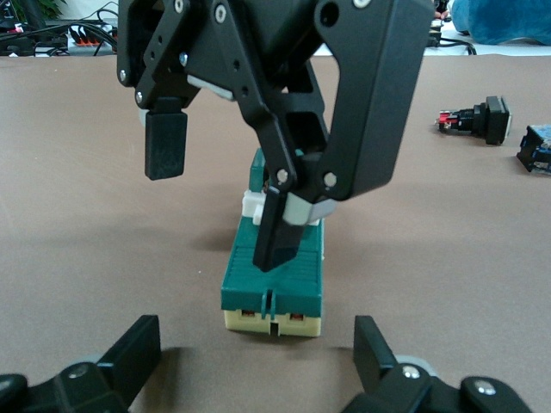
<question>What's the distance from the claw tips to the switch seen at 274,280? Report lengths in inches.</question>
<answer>1.5 in</answer>
